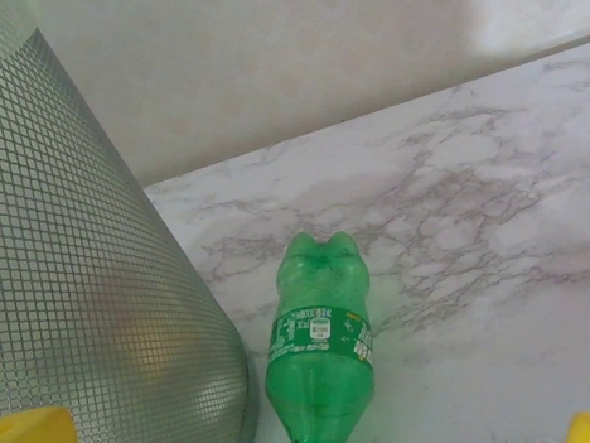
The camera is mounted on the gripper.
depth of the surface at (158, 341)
23.2 centimeters
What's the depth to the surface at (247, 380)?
31.5 centimeters
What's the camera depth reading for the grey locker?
I don't see the grey locker anywhere in the frame.
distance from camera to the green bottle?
25.5 centimeters
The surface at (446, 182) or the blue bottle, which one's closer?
I can't answer that: there isn't a blue bottle in the photo.
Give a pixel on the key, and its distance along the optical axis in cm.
I don't see a key.
